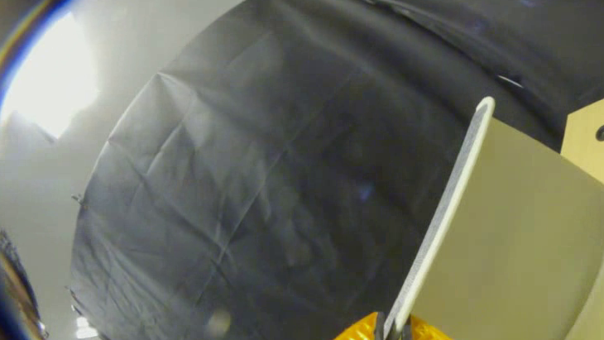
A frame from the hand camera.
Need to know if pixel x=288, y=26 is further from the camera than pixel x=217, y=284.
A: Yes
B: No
A
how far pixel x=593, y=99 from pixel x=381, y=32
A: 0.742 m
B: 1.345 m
A
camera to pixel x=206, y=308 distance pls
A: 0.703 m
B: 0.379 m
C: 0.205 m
A
